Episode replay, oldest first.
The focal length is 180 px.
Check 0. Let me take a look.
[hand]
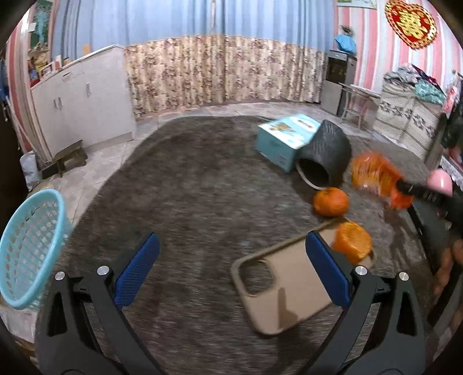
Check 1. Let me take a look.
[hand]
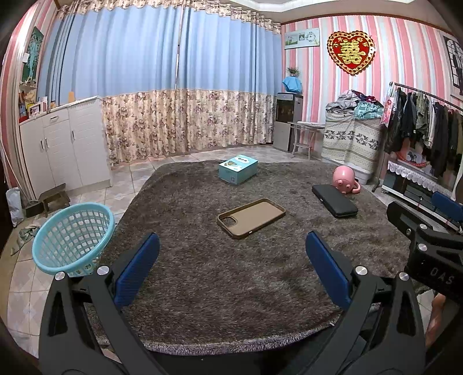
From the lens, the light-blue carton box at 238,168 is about 50.2 cm away.
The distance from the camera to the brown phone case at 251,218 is 37.5 cm.
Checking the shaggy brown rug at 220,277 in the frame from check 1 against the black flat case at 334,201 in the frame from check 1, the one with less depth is the shaggy brown rug.
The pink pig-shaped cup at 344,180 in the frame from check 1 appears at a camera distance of 46.3 cm.
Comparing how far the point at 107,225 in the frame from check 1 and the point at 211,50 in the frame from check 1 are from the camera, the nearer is the point at 107,225 in the frame from check 1.
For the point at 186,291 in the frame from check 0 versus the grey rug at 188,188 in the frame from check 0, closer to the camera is the point at 186,291 in the frame from check 0.
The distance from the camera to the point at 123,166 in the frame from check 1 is 201.6 cm.
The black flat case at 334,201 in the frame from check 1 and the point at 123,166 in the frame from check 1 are 232.7 cm apart.
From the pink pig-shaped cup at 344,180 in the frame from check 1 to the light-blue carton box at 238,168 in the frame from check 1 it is 32.7 cm.
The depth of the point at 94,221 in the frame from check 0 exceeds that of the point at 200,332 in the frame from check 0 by 7.0 cm.
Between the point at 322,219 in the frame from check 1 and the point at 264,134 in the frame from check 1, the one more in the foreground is the point at 322,219 in the frame from check 1.
